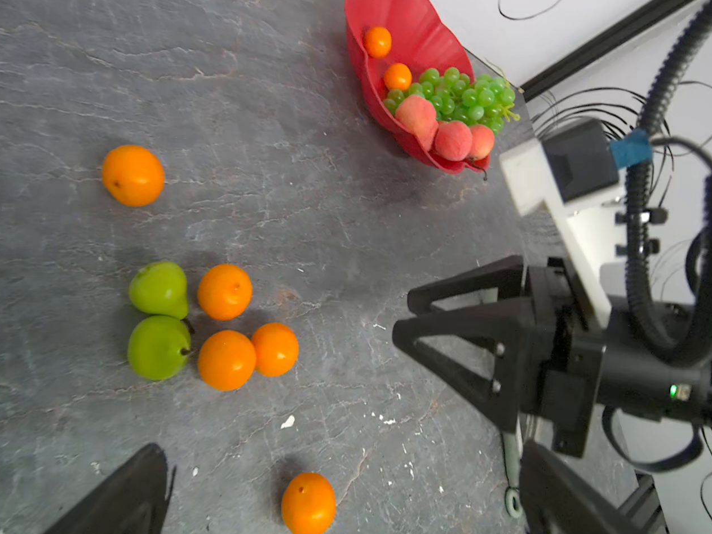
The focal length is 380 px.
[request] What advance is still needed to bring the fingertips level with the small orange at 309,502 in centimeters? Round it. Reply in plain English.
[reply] Ignoring sideways offset, the small orange at 309,502 is ahead of the fingertips along the approach axis by 8 cm.
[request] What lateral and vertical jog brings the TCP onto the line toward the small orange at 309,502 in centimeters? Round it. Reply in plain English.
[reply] The lateral and vertical move bringing the gripper in line with the small orange at 309,502 is 2 cm left and 14 cm down.
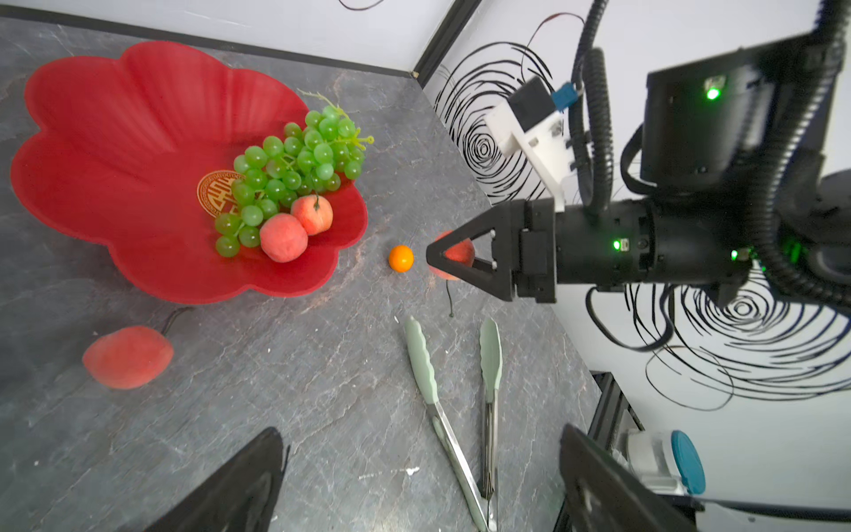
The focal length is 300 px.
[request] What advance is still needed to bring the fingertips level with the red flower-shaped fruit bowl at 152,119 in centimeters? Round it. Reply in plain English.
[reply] Ignoring sideways offset, the red flower-shaped fruit bowl is ahead of the fingertips along the approach axis by 25 cm.
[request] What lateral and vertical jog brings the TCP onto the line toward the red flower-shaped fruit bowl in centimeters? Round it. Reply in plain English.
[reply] The lateral and vertical move bringing the gripper in line with the red flower-shaped fruit bowl is 25 cm left and 8 cm up.
